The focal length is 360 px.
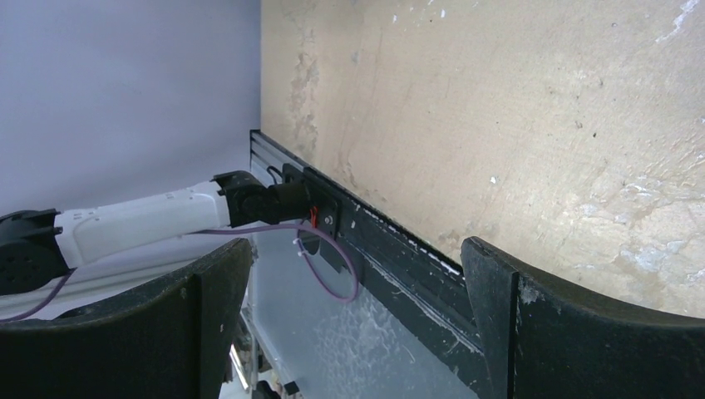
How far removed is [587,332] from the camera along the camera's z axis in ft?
0.22

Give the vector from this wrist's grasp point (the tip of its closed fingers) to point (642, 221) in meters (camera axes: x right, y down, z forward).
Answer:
(0.187, -0.005, 0.082)

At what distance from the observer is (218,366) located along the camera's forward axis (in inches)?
4.48

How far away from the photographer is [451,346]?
1.253 feet

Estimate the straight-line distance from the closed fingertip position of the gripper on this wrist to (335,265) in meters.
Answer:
0.43

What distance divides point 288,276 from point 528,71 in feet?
1.97

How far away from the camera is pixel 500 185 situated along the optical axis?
1.034 feet

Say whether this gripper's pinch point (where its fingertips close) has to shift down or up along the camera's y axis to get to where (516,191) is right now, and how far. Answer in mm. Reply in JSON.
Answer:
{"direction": "up", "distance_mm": 27}

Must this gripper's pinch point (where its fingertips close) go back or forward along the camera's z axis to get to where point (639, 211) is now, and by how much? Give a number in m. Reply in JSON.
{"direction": "forward", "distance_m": 0.082}

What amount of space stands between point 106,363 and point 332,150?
49.1cm

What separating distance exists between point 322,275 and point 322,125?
0.25 metres

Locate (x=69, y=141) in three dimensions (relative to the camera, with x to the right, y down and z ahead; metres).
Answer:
(-0.514, -0.111, 0.629)

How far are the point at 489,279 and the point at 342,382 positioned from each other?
0.57 metres

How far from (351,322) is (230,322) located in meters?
0.46

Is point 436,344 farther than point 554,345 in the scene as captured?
Yes

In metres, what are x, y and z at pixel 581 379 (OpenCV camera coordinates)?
(0.043, 0.034, 0.069)

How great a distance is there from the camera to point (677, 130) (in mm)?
210

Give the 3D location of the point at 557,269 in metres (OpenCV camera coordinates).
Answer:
(0.158, 0.052, 0.283)

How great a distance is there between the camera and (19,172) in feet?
2.00

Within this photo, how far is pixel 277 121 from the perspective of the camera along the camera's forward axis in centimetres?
69.6

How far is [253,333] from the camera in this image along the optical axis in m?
1.05

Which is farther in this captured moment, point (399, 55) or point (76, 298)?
point (76, 298)

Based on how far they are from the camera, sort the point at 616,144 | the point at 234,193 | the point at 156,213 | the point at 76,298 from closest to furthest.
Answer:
the point at 616,144
the point at 156,213
the point at 234,193
the point at 76,298

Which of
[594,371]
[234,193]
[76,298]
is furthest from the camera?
[76,298]

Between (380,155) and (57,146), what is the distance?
584mm

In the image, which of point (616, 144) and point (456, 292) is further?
point (456, 292)

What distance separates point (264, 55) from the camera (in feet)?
2.29
